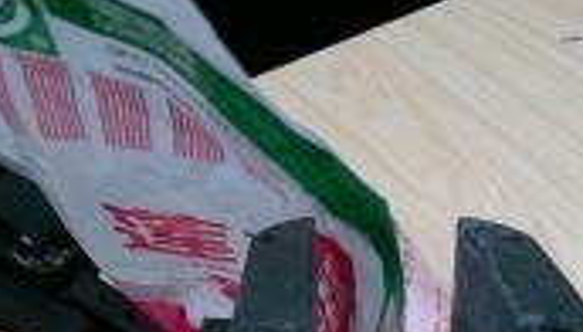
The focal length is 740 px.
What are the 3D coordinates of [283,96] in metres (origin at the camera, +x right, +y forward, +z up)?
(-0.005, 0.494, 0.045)

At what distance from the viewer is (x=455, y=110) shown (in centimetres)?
43.5

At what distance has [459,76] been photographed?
46.3cm

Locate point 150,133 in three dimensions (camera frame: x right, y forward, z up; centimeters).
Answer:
(-2.5, 13.6, 0.6)

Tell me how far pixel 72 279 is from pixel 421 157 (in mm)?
230

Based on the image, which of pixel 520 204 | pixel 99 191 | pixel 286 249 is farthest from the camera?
pixel 520 204

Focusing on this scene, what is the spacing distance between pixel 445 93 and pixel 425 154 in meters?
0.063

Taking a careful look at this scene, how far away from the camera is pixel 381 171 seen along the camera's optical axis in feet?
1.322

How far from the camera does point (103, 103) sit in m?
0.132

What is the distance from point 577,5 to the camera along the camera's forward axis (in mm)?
503

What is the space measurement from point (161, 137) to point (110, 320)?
0.348ft

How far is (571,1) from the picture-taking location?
0.511 meters

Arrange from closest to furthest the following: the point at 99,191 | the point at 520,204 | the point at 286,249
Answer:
the point at 286,249 → the point at 99,191 → the point at 520,204

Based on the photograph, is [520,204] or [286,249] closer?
[286,249]

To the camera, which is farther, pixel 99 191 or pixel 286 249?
pixel 99 191

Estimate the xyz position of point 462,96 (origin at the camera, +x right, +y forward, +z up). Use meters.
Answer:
(0.103, 0.444, 0.041)

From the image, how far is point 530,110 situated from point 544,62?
0.053 meters

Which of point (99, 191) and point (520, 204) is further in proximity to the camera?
point (520, 204)

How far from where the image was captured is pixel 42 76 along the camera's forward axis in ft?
0.422

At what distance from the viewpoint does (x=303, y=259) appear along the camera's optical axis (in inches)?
3.52

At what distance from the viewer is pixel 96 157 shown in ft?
0.454
